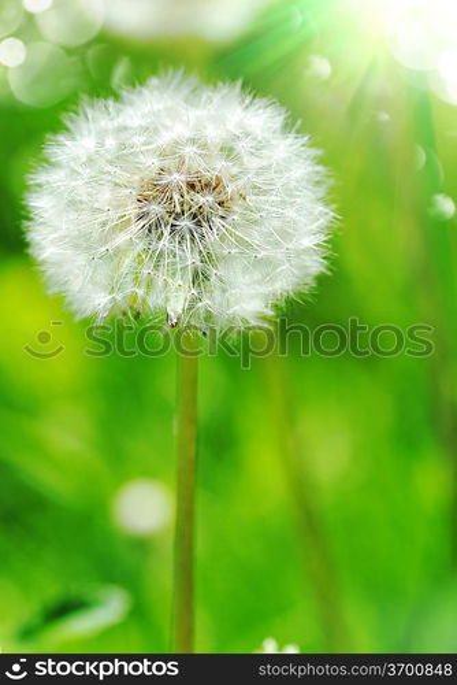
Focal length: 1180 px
Q1. Along the viewing direction, how far away is the dandelion stem located at (185, 496) (cm)? Use a full sentence.
A1. From the lens, the dandelion stem located at (185, 496) is about 17.6 cm away.

Q2. what is distance of the seed head center located at (182, 206) to the camera
Measure in cm. Use a full sentence.
A2. The camera is separated from the seed head center located at (182, 206) by 18.3 cm.

Q3. How wide is the seed head center located at (182, 206) where the fingers would close on it (cm)? Use a full sentence.
A3. The span of the seed head center located at (182, 206) from edge to edge is 1.4 cm.

Q4. The seed head center located at (182, 206) and the dandelion stem located at (185, 496): distance (cm)? Use a full sentence.
A4. Going straight from the seed head center located at (182, 206) to the dandelion stem located at (185, 496) covers 4.4 cm.

